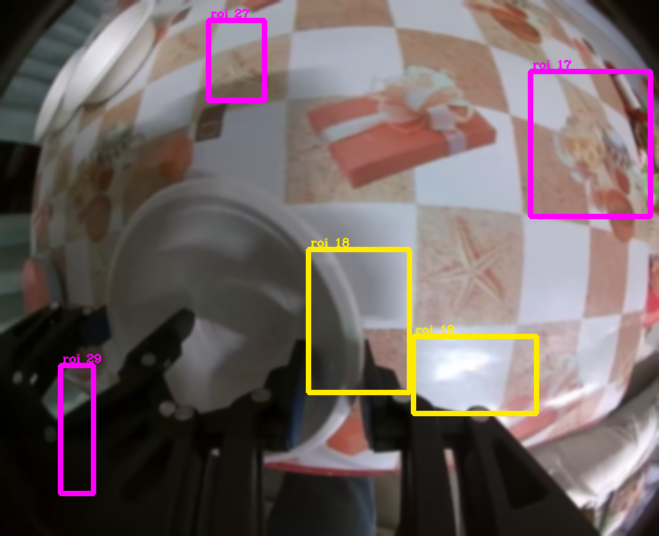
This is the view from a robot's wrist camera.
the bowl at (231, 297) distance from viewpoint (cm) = 12.9
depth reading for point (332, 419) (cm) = 9.6
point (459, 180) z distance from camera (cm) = 12.3
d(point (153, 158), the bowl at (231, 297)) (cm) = 12.4
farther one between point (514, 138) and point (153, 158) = point (153, 158)
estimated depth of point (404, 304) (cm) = 13.5
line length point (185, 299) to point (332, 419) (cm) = 10.1
